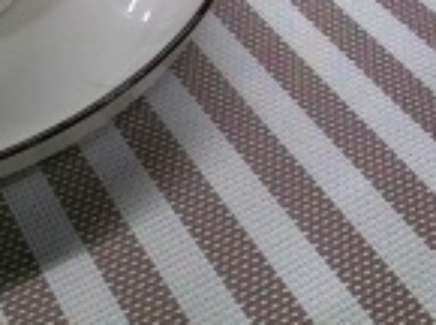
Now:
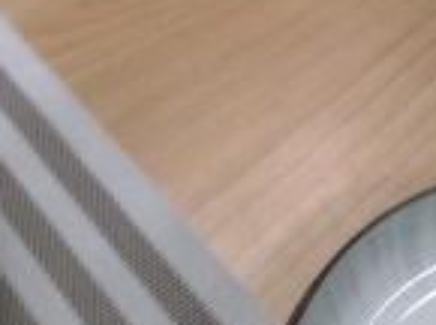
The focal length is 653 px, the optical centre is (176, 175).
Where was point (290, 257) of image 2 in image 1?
out of view
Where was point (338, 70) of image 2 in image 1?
out of view
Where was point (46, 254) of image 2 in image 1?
out of view
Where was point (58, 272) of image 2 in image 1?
out of view
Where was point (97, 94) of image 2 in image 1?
out of view
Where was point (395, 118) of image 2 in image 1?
out of view
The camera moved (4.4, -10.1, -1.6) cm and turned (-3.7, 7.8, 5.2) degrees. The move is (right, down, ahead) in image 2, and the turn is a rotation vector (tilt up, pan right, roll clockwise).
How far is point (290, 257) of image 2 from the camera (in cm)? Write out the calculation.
Match in image 1: out of view, so can't triangulate
Depth by eye ≈ 22.0 cm
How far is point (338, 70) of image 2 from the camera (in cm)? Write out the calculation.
Match in image 1: out of view, so can't triangulate
Depth by eye ≈ 26.4 cm
